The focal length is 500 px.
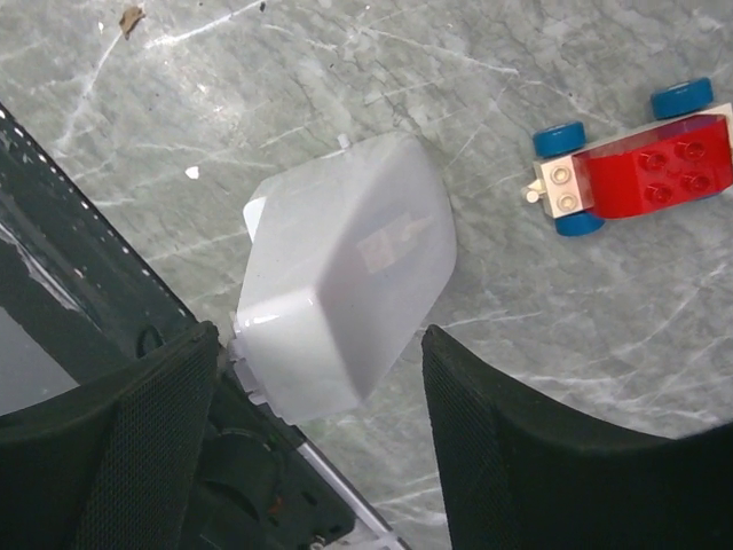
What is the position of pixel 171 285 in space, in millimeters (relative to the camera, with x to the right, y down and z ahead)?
(-140, 8, 348)

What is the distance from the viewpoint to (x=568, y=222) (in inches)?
11.47

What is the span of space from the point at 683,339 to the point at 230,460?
30.9 centimetres

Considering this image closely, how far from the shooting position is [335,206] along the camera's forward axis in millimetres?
178

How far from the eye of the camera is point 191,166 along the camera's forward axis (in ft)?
1.051

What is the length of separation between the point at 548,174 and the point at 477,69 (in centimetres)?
7.4

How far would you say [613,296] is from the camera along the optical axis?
32.7cm

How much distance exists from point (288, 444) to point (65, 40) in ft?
1.037

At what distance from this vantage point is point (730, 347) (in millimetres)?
332

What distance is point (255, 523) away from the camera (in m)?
0.286

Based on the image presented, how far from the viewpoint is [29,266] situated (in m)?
0.347

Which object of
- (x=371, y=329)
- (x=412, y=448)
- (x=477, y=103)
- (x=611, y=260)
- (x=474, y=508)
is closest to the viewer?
(x=474, y=508)

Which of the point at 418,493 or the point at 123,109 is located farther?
the point at 418,493

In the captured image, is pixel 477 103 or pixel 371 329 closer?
pixel 371 329

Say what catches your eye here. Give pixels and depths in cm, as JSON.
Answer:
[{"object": "red toy car", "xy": [641, 171], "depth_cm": 24.0}, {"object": "white metronome", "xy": [346, 275], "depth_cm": 14.8}, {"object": "table", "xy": [586, 309], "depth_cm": 33.1}]

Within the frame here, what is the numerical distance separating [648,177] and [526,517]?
22.0 cm

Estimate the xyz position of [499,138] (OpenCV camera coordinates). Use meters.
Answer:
(0.079, -0.082, 0.302)

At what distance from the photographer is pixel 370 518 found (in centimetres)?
39.6
